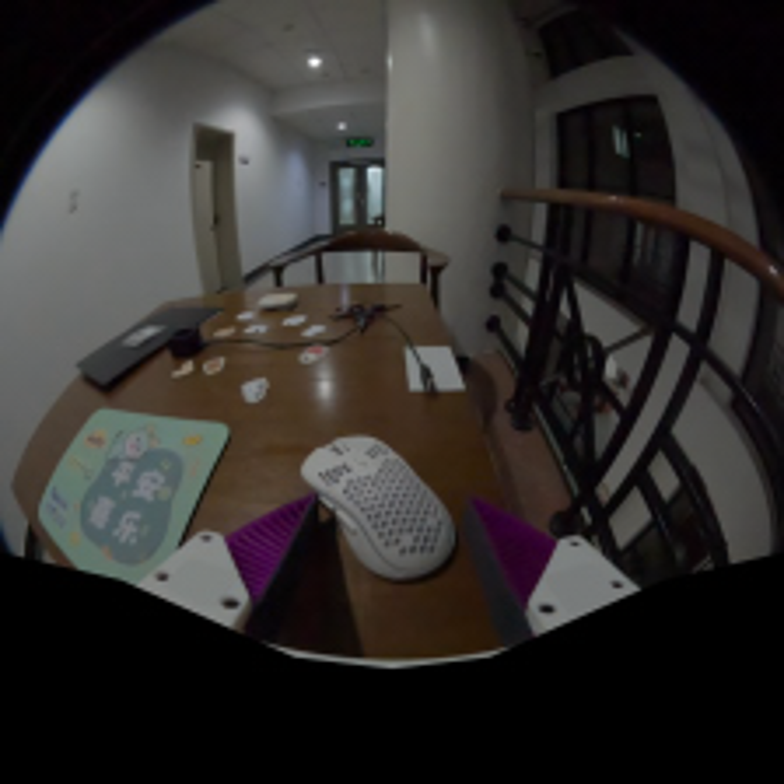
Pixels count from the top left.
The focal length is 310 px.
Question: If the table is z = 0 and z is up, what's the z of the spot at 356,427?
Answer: 0.0 cm

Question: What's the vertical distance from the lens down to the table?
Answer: 18.8 cm

